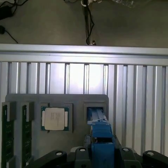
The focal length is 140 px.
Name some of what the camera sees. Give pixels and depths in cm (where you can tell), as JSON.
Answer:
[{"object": "ribbed aluminium table", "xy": [153, 104], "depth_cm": 27.4}, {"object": "disk", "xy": [98, 120]}, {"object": "grey tray", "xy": [79, 101], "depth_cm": 27.3}, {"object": "square silver chip", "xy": [55, 118], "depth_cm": 25.9}]

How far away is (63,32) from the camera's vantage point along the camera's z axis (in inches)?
45.21

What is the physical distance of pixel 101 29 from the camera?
3.727 feet

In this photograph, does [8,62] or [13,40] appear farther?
[13,40]

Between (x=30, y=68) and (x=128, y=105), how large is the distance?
21.4 centimetres

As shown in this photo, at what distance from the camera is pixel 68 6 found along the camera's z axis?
3.799ft

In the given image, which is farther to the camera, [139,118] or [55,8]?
[55,8]

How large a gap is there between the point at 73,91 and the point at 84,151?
18.9cm

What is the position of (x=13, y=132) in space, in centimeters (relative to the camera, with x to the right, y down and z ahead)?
(-13.9, 9.5, 27.3)

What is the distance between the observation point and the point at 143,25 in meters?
1.128

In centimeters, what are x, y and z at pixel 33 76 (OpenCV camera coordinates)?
(-10.3, -1.6, 28.4)

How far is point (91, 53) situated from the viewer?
0.284 metres

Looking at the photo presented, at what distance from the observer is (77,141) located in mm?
270

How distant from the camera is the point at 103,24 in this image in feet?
3.733

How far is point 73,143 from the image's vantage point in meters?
0.270

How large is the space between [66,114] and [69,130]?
32mm

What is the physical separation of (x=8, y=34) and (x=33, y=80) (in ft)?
3.590
